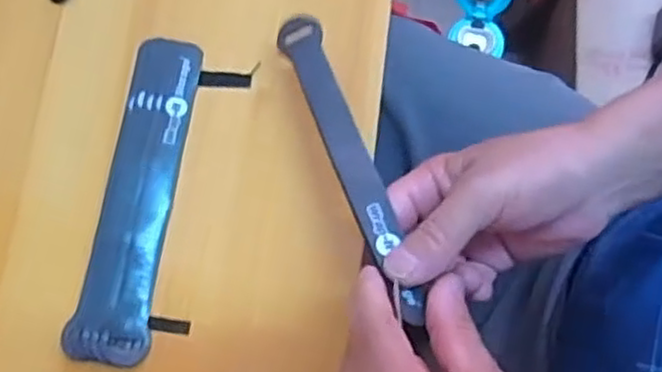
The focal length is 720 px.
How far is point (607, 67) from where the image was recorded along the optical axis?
0.739m

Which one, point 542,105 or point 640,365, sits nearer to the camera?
point 640,365

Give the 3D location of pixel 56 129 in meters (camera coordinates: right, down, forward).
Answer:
(-0.171, -0.035, 0.459)

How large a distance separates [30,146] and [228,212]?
0.130 m

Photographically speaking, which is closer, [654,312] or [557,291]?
[654,312]

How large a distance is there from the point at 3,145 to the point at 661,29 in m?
0.627

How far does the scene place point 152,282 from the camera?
1.424 feet

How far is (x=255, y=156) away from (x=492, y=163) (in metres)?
0.174

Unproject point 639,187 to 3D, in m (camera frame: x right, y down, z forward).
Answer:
(0.156, 0.001, 0.355)

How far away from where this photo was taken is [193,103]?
1.510ft

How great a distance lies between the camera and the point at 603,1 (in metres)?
0.744

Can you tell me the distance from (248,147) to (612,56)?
460mm

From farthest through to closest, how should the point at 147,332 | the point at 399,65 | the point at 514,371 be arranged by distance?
1. the point at 399,65
2. the point at 514,371
3. the point at 147,332

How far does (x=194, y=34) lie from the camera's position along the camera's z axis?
474mm

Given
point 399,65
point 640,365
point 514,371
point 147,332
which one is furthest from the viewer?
point 399,65

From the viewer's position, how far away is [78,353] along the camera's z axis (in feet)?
1.369

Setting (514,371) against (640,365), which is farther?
(514,371)

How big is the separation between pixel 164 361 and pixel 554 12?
67.2 cm

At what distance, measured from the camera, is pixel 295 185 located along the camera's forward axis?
0.458 meters

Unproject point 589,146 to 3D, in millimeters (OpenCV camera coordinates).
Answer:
(126, -19, 343)

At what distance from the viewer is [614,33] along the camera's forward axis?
740mm

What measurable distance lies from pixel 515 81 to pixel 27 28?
34.8 centimetres

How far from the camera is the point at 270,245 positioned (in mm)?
450
